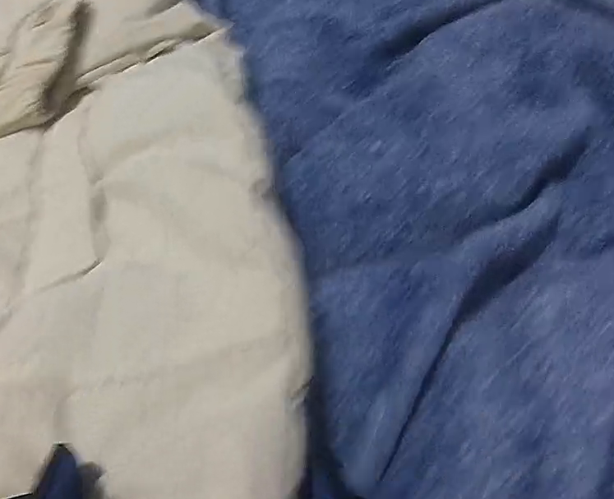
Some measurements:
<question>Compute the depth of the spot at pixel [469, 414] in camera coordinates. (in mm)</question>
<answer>156 mm</answer>
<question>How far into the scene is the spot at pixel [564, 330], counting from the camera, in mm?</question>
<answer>168 mm</answer>
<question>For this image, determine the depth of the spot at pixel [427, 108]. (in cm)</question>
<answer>24.0 cm</answer>
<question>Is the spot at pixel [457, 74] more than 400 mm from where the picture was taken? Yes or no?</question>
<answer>no</answer>
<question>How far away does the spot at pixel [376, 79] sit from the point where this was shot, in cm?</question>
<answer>26.7 cm</answer>
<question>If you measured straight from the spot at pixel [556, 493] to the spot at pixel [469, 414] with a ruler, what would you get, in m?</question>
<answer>0.041 m</answer>
